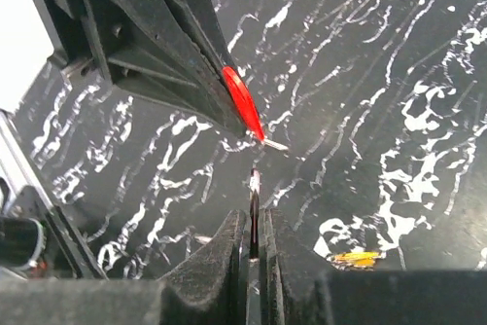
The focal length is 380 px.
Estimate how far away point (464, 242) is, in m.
0.266
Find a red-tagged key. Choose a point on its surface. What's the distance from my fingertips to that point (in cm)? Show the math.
Where the fingertips would meet: pixel (244, 209), depth ≈ 14.9 cm
Red-tagged key: pixel (239, 91), depth ≈ 18.5 cm
Forward = object depth - fingertip depth = 18.5 - 14.9 = 3.6 cm
Right of the fingertips ≈ -0.4 cm
Down from the fingertips ≈ -5.2 cm
Distance = sqrt(forward^2 + right^2 + down^2) = sqrt(3.6^2 + (-0.4)^2 + (-5.2)^2) = 6.3 cm
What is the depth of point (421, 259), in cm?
27.7
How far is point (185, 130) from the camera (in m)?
0.428
